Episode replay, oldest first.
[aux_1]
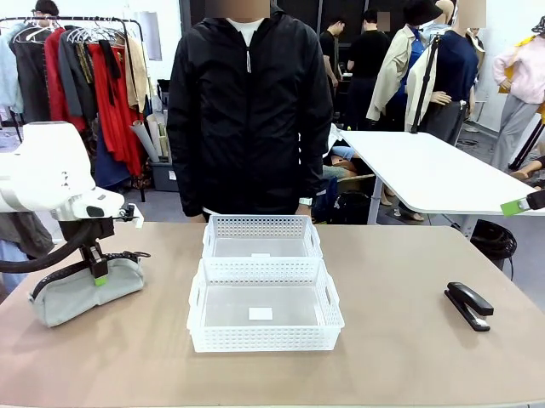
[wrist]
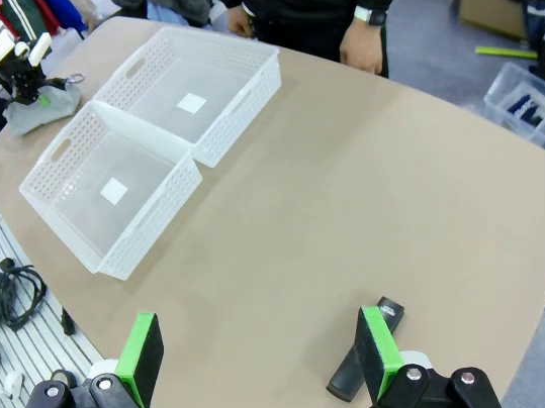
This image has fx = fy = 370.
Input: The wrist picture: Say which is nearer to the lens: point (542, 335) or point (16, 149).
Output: Point (16, 149)
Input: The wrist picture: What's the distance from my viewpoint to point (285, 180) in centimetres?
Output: About 51.5 centimeters
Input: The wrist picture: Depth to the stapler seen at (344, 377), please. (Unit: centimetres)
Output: About 35.7 centimeters
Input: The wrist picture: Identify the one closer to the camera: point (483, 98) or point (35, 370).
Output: Point (35, 370)
